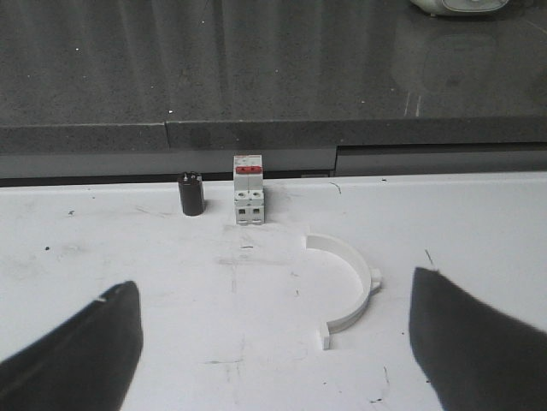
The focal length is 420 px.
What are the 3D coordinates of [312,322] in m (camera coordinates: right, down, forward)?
(0.041, 0.124, 0.415)

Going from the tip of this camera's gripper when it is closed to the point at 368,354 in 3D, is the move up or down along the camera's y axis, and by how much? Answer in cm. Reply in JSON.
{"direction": "down", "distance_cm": 11.4}

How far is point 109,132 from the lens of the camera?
53.0 cm

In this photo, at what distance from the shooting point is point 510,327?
84 mm

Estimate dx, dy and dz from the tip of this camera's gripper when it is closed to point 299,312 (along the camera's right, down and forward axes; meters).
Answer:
(0.026, 0.085, 0.308)

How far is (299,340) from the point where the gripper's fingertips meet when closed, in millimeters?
302

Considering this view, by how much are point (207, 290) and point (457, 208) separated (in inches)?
13.25

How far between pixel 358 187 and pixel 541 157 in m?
0.270

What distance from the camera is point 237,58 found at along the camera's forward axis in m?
0.693

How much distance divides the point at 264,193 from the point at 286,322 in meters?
0.203

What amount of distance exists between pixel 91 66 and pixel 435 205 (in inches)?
21.86

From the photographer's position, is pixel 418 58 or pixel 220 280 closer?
pixel 220 280

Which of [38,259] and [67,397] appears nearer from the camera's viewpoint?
[67,397]

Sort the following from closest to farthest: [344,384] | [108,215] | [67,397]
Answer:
1. [67,397]
2. [344,384]
3. [108,215]

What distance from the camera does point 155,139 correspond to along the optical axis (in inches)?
21.23

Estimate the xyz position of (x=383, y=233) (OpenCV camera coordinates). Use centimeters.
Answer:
(13.7, 4.6, 51.4)

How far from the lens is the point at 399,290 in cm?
44.7

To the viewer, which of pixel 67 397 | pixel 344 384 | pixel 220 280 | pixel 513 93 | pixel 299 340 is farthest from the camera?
pixel 513 93

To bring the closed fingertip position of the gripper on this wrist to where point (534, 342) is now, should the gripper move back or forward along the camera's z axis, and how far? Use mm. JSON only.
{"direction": "back", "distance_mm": 38}

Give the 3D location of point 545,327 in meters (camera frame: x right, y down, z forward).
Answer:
(0.267, 0.128, 0.411)

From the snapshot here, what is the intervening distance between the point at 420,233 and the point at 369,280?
0.396 feet

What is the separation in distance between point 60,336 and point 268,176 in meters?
0.528

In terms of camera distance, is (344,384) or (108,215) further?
(108,215)

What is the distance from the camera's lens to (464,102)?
1.868 feet

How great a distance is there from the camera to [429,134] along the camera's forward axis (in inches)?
21.73

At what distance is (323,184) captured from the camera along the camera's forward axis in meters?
0.589

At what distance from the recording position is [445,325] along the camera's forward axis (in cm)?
9.8
